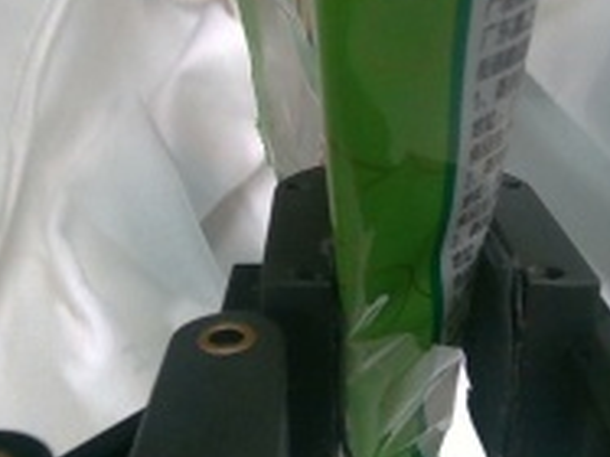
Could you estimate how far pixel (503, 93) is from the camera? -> Pixel (503, 93) sits about 6.4 cm away.
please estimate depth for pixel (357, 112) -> It's roughly 6.1 cm from the lens.
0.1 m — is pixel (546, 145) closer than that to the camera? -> no
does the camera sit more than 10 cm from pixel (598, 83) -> yes
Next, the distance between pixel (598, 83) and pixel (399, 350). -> Around 16.5 cm.
